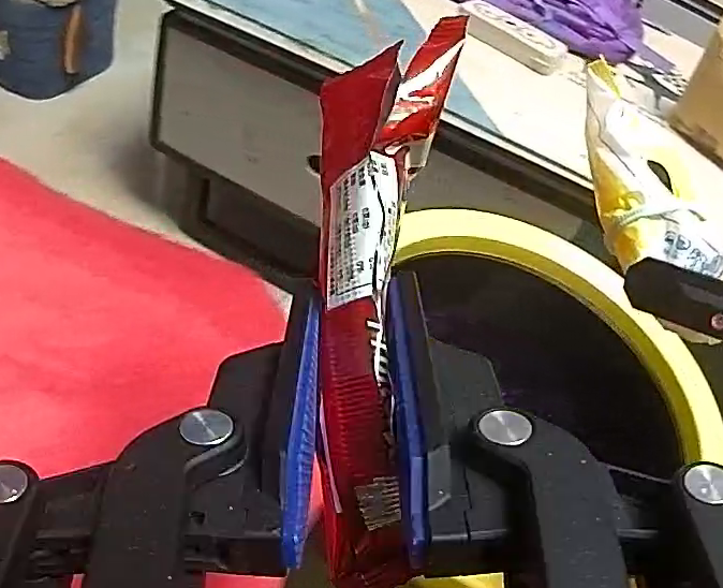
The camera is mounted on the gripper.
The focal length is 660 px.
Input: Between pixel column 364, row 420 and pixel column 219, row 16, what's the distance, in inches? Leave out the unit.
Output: 29.2
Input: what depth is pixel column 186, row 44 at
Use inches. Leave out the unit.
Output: 30.8
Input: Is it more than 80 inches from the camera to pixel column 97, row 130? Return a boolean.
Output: False
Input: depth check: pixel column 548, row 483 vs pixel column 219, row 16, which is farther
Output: pixel column 219, row 16
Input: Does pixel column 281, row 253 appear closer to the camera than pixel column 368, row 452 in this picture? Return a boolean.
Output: False
